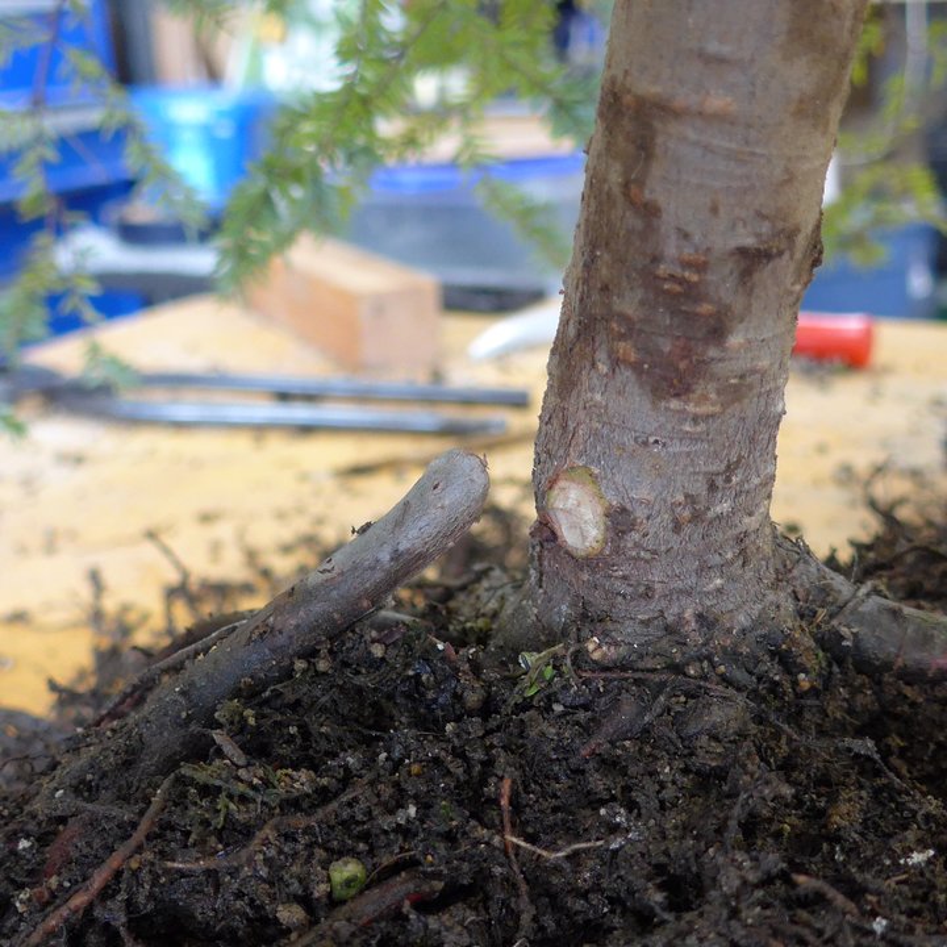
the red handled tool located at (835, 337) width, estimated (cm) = 2.7
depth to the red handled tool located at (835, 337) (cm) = 86.0
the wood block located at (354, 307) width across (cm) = 6.4
